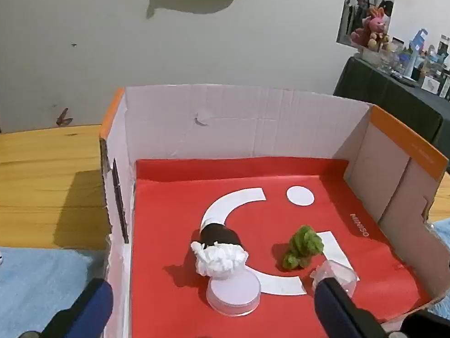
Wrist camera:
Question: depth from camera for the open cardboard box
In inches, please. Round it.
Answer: The camera is 11 inches from the open cardboard box.

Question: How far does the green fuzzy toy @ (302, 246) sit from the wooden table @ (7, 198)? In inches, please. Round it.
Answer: The distance is about 13 inches.

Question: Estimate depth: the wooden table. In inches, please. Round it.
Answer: Somewhere near 11 inches.

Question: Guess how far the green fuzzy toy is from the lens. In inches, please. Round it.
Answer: It's roughly 9 inches from the lens.

